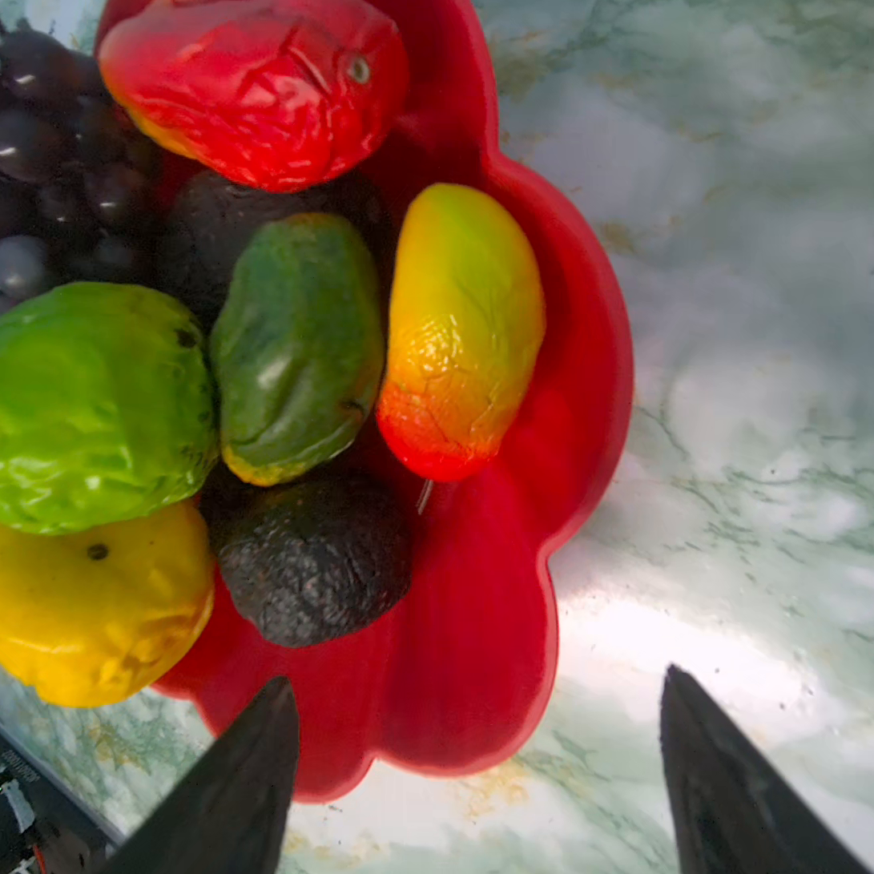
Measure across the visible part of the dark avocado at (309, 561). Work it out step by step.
True span ~ 6.1 cm
Edge pixels: (227, 587), (408, 532)
Span in pixels = sqrt((408 - 227)**2 + (587 - 532)**2) = 189 px
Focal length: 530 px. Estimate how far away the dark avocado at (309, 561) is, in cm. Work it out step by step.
Depth = focal length * true span / span in pixels = 530 * 6.1 / 189 = 17.1 cm
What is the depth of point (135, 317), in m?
0.14
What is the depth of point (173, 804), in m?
0.06
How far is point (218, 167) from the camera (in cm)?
13.2
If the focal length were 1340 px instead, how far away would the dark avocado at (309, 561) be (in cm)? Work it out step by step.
Depth = focal length * true span / span in pixels = 1340 * 6.1 / 189 = 43.2 cm
